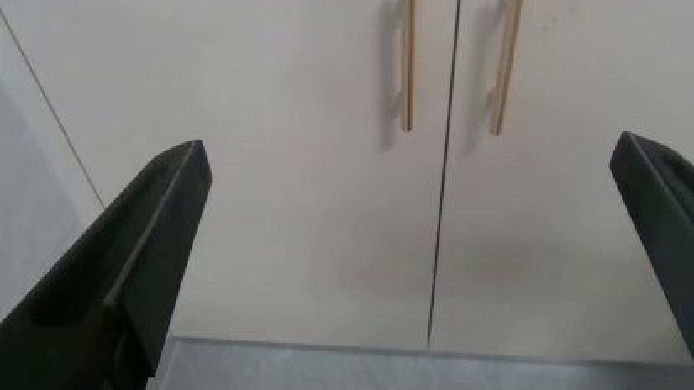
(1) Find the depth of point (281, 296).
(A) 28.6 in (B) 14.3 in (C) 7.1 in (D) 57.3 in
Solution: (A) 28.6 in
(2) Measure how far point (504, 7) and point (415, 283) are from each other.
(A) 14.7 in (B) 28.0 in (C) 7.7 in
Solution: (A) 14.7 in
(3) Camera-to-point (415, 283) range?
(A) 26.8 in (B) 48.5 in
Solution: (A) 26.8 in
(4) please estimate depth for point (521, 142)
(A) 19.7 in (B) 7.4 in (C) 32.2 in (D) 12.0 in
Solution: (A) 19.7 in
